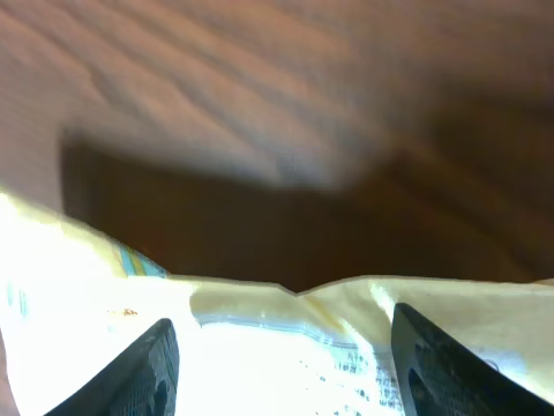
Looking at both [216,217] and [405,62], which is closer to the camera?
[405,62]

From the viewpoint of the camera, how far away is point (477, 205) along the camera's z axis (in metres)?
0.124

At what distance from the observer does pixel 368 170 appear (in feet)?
0.435

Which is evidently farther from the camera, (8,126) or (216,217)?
(8,126)

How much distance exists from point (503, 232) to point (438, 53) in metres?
0.062

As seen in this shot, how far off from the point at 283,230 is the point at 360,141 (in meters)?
0.044

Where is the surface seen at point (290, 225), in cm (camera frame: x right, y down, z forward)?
(0.5, 0.7, 14.5)

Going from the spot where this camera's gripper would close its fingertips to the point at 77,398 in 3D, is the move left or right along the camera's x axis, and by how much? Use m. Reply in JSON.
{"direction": "left", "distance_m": 0.029}

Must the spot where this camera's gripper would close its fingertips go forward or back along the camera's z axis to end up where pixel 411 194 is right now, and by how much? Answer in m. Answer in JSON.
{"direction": "forward", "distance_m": 0.035}

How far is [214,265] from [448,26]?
122mm

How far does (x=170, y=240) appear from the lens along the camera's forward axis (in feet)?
0.533

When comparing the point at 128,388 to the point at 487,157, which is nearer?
the point at 128,388

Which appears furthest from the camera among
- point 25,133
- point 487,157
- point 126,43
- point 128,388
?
point 25,133

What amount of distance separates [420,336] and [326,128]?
0.264 feet

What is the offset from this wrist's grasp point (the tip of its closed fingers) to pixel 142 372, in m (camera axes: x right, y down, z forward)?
(-0.023, -0.004, -0.027)

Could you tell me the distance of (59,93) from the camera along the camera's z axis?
0.167m

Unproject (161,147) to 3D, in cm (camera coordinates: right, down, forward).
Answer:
(-4.8, -2.5, 15.6)

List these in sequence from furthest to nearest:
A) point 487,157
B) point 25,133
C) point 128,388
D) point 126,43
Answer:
point 25,133 → point 126,43 → point 487,157 → point 128,388

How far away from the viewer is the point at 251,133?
143 millimetres

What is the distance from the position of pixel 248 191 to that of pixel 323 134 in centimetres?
3.6

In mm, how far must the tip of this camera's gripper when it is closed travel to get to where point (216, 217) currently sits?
70

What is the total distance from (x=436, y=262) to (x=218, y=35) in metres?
0.115

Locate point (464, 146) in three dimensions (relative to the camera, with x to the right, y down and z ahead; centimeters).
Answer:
(6.1, -2.0, 12.2)

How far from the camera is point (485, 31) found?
0.377ft

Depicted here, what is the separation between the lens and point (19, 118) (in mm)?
177

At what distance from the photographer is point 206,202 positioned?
0.506 feet

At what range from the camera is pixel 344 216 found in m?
0.138
